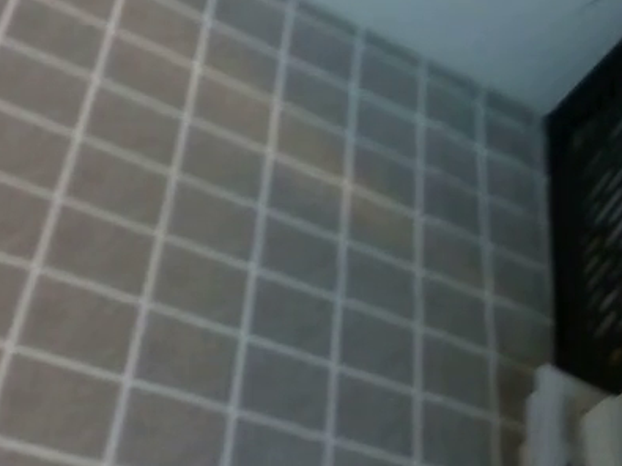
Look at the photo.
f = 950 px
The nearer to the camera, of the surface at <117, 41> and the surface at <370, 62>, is the surface at <117, 41>.
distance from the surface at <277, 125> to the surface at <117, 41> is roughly 3.7 in
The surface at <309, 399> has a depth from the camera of 16.8 in.
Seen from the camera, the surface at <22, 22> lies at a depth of 19.3 in.
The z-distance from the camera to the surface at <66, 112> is 18.4 in.
